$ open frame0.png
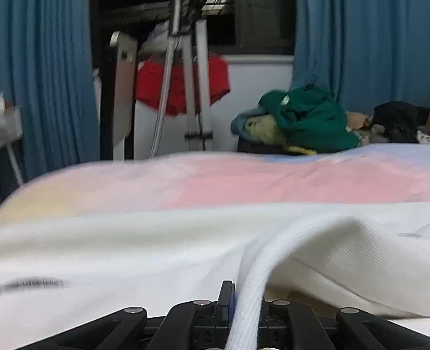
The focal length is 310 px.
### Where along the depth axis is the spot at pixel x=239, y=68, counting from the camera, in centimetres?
About 165 cm from the camera.

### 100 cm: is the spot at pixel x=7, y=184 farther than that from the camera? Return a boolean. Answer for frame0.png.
True

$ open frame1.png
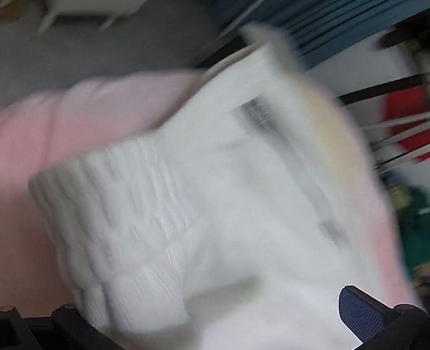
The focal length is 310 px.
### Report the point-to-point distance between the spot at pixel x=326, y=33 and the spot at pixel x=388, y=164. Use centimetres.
Somewhere around 95 cm.

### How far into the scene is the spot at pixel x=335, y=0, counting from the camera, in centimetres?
The spot at pixel x=335, y=0 sits about 155 cm away.

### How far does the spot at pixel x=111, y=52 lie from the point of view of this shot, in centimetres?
About 124 cm.

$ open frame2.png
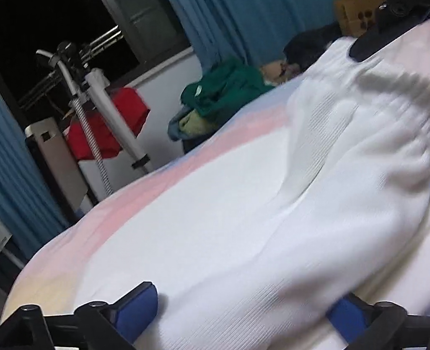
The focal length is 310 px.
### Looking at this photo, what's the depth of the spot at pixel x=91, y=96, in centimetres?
It's roughly 116 cm from the lens.

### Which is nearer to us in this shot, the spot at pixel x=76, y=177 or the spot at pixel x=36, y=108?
Pretty sure it's the spot at pixel x=76, y=177.

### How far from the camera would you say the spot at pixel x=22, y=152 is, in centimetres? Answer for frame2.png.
Its depth is about 167 cm.

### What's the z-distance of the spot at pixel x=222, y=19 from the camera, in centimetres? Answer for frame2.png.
Depth: 164 cm.

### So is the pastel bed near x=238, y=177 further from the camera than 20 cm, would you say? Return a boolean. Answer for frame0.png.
True

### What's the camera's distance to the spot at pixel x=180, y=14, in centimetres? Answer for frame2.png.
Its depth is about 160 cm.

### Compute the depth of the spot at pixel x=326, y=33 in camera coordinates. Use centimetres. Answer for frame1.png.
Roughly 165 cm from the viewpoint.

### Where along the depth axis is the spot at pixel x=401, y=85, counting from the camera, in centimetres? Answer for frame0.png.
That's 160 cm.

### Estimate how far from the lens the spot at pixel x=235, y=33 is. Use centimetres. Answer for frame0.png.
Approximately 174 cm.

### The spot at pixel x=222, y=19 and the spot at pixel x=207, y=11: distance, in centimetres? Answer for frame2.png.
The distance is about 11 cm.

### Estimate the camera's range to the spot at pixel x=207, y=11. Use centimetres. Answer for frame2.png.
Around 158 cm.

